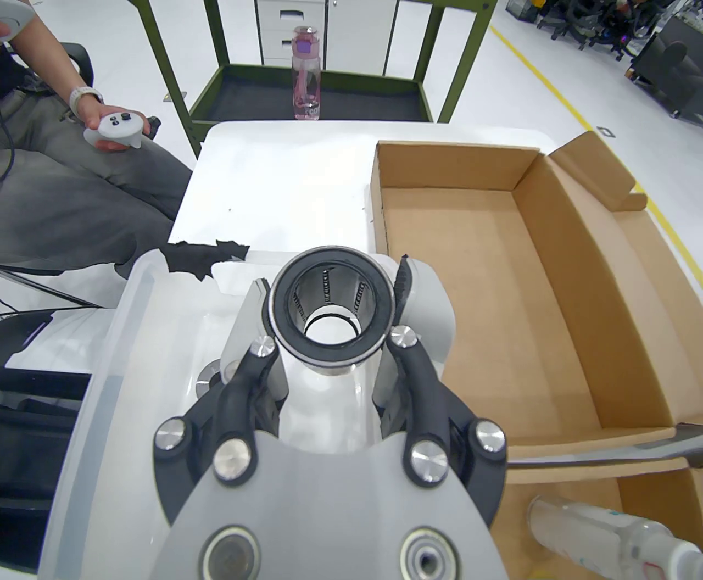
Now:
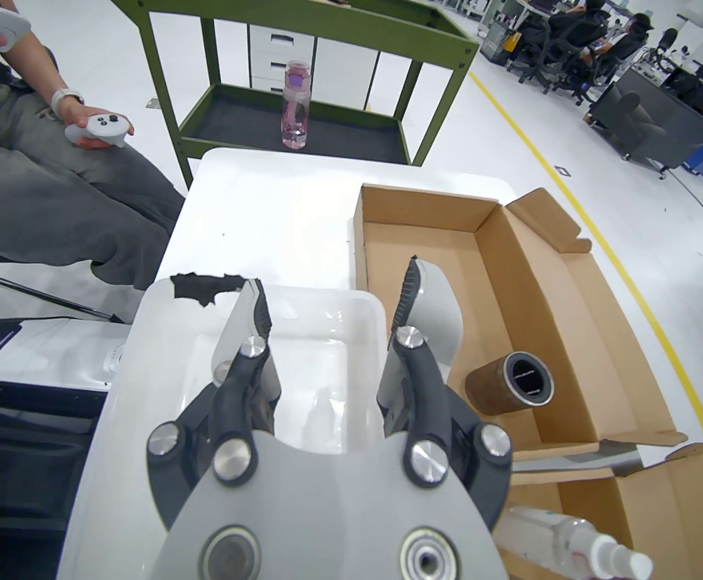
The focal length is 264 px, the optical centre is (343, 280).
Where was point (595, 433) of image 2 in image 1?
[670, 416]
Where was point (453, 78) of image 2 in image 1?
[477, 23]
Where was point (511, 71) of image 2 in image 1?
[541, 28]
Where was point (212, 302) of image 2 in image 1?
[209, 274]
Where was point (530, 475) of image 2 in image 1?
[587, 468]
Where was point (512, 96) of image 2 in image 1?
[544, 54]
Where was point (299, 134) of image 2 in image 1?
[312, 107]
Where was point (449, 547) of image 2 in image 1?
on the gripper
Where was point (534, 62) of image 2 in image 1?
[566, 17]
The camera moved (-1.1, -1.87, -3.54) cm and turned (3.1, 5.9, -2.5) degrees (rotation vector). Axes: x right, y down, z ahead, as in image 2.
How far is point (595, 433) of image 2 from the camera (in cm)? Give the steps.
Match in image 1: (670, 416)
Lens distortion: too large to triangulate
Estimated depth ≈ 22.5 cm
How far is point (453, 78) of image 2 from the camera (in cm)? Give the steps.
Match in image 1: (477, 23)
Lens distortion: too large to triangulate
Estimated depth ≈ 52.5 cm
